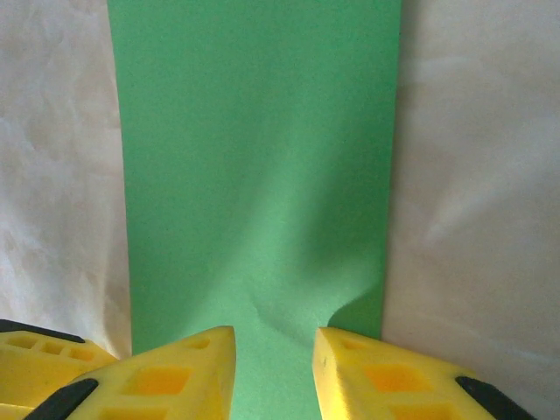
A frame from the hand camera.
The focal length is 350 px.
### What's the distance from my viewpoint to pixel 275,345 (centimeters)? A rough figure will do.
10 centimeters

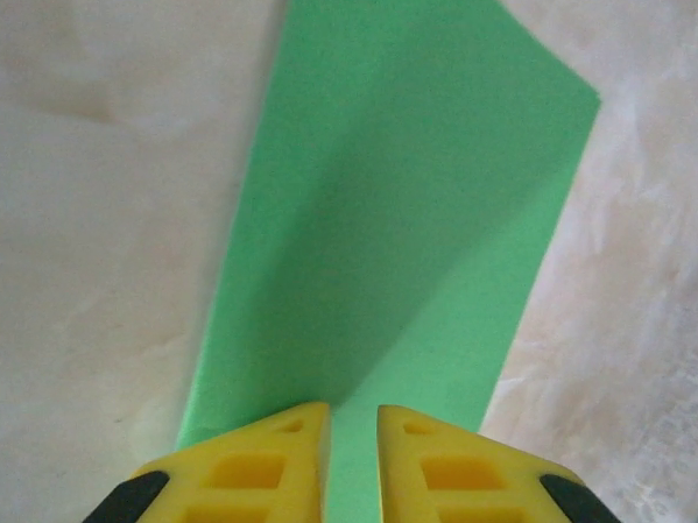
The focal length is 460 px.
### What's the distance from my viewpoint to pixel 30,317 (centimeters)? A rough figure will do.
6 centimeters

